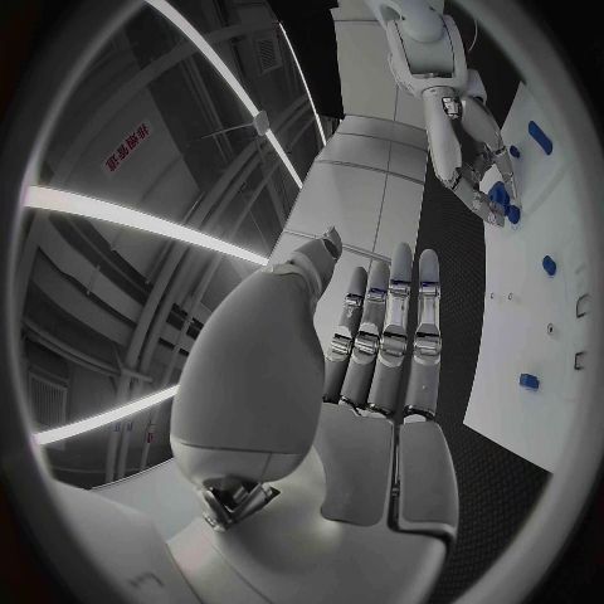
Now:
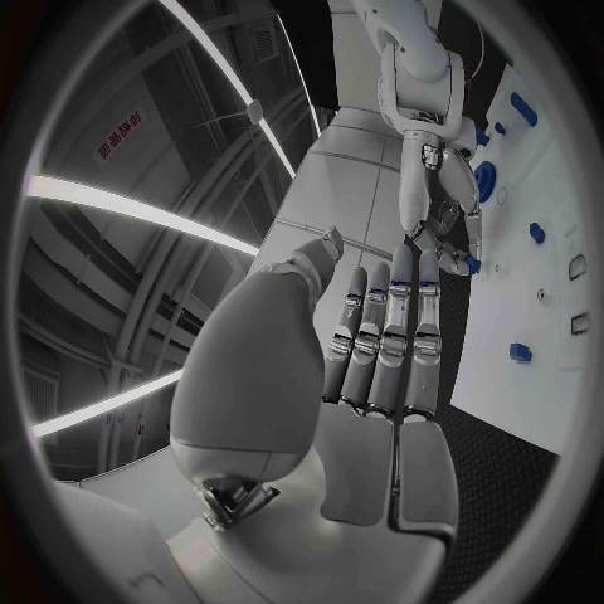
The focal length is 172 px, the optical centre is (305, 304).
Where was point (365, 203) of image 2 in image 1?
[373, 211]
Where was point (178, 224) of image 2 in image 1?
[186, 236]
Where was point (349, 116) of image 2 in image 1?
[354, 124]
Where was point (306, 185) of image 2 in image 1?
[313, 194]
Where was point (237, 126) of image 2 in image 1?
[243, 137]
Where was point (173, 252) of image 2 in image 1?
[182, 263]
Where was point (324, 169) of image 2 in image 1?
[330, 177]
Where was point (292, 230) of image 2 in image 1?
[301, 240]
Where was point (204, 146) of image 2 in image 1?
[211, 158]
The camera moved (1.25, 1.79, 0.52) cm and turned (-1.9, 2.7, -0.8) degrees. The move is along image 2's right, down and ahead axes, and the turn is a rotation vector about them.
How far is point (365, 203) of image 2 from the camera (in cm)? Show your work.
Same point in image 1: (373, 211)
Lens distortion: too large to triangulate
Estimated depth ≈ 127.9 cm
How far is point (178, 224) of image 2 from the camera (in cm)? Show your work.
Same point in image 1: (186, 236)
Lens distortion: too large to triangulate
Estimated depth ≈ 106.2 cm
